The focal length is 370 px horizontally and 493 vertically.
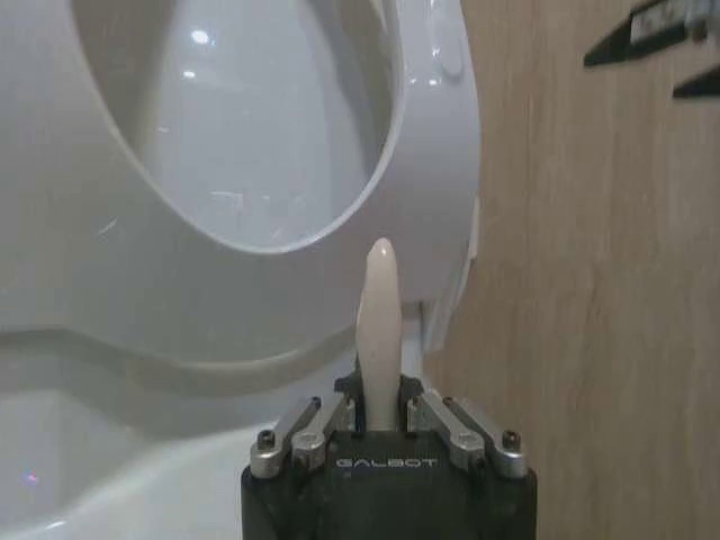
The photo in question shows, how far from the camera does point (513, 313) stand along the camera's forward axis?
648 millimetres

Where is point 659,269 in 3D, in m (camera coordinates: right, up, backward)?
(0.381, 0.006, -0.472)

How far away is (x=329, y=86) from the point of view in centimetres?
35.2

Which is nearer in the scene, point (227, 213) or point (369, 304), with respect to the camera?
point (369, 304)

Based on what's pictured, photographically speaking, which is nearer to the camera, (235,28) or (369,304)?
(369,304)

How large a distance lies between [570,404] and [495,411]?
0.140 m

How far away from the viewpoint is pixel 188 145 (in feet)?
0.940

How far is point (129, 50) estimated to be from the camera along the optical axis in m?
0.262

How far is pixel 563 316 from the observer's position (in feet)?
1.889

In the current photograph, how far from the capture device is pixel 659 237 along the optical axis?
0.474 metres

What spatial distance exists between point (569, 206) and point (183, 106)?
54.3 centimetres

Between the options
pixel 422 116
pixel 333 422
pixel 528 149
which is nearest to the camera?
pixel 333 422

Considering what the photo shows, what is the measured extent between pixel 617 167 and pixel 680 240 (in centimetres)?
10.9

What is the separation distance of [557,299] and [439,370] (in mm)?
274

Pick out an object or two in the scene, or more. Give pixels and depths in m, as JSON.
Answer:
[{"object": "toilet brush", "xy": [378, 326], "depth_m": 0.162}]

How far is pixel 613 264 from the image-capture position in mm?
518

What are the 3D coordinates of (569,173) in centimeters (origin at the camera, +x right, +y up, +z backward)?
(32.0, 12.0, -57.3)

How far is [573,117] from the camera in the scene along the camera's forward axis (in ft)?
1.879
